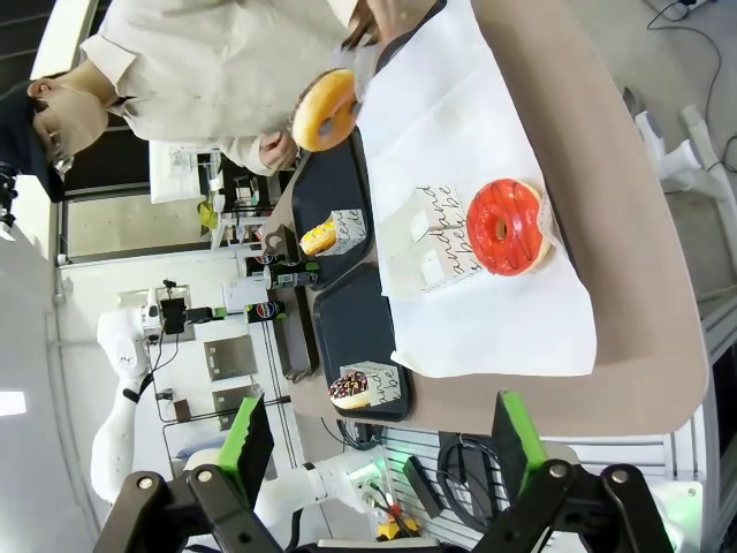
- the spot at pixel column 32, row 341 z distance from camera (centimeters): 310.2
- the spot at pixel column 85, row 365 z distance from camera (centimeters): 365.7
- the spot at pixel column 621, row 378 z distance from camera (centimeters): 31.4
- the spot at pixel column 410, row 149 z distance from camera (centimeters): 51.7
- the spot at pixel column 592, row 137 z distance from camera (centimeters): 31.2
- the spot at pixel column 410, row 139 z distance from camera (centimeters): 51.5
